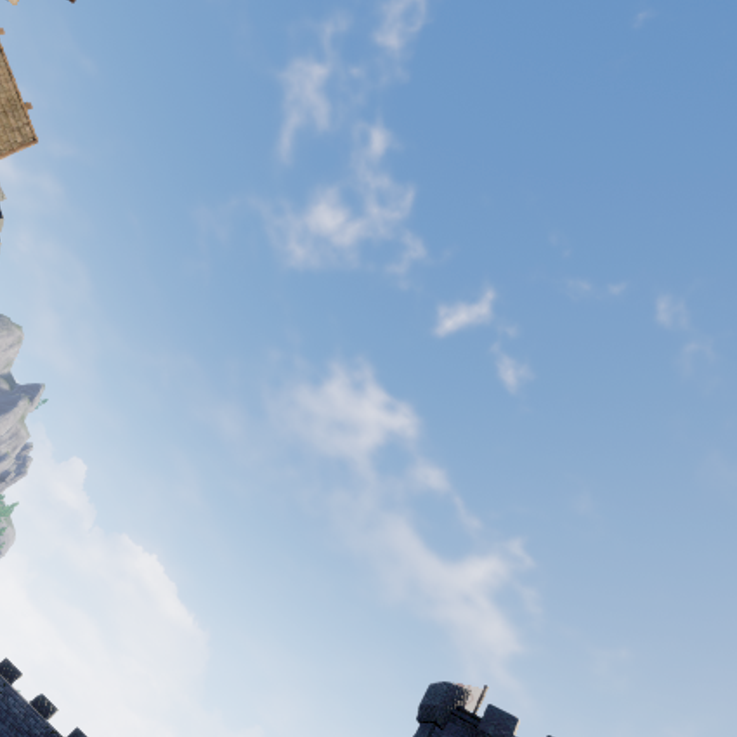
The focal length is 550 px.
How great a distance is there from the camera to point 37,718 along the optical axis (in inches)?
1036

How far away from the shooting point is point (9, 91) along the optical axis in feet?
44.4

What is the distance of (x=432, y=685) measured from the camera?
24.2m

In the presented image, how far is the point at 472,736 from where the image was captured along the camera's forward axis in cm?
2206

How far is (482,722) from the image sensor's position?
22.0 m
